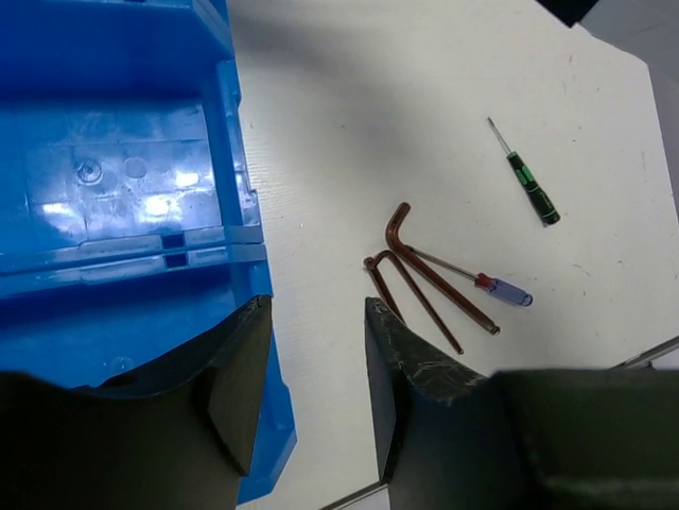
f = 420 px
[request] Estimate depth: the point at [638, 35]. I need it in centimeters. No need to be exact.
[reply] Depth: 20 centimeters.
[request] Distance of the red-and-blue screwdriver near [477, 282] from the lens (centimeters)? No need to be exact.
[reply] Its depth is about 45 centimeters.
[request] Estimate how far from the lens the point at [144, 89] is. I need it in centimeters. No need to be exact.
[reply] 33 centimeters, roughly.
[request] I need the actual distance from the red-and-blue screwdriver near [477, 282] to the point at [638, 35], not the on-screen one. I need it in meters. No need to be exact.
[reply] They're about 0.28 meters apart.
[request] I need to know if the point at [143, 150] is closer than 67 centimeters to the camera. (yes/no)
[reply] Yes.
